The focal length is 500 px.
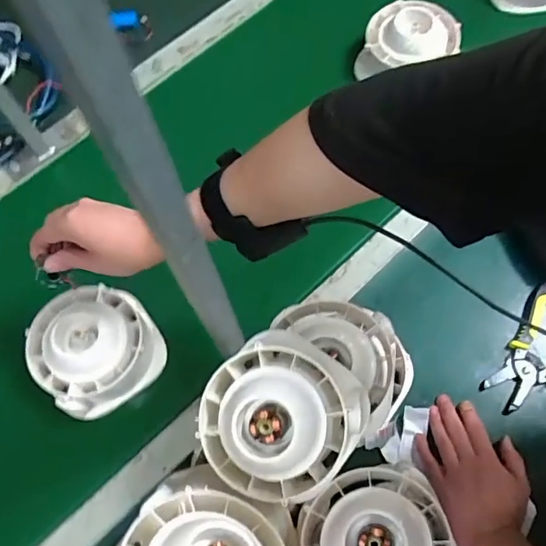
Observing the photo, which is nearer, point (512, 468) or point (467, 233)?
point (467, 233)

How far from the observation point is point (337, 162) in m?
0.364

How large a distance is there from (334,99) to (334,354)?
0.218 metres

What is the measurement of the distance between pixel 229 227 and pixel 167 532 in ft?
0.796

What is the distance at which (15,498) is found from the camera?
28.16 inches

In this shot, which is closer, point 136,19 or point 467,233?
point 467,233

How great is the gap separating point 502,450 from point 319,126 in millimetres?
389

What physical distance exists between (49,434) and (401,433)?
1.763 feet

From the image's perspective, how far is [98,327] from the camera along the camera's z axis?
0.576 metres

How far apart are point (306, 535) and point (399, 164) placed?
316 millimetres

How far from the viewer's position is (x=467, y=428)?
50.3cm

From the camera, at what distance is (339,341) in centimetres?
47.0

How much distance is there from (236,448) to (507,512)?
0.908 feet

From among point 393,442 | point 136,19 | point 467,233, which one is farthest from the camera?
point 136,19

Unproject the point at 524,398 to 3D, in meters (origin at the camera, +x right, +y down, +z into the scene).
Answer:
(0.285, 0.142, 0.532)

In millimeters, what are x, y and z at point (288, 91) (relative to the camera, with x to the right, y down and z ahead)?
(32, -318, 938)

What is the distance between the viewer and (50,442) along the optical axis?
2.486 feet

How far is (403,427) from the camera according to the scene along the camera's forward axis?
1.745 ft

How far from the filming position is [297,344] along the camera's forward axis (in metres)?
0.454

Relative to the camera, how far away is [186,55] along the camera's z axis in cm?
79.0

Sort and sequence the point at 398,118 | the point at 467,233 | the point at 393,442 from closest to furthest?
1. the point at 398,118
2. the point at 467,233
3. the point at 393,442

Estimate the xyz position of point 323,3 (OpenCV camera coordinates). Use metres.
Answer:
(0.094, -0.477, 0.959)

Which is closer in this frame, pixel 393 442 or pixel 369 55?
pixel 393 442
